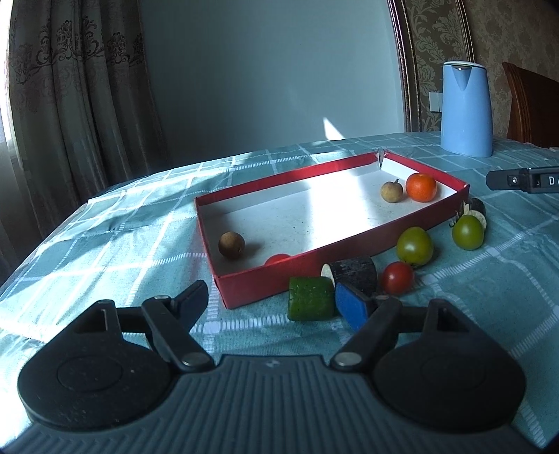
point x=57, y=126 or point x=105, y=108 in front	point x=57, y=126
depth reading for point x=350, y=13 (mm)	868
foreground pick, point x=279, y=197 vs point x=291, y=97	point x=279, y=197
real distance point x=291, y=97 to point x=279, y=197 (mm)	928
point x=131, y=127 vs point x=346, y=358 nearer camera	point x=346, y=358
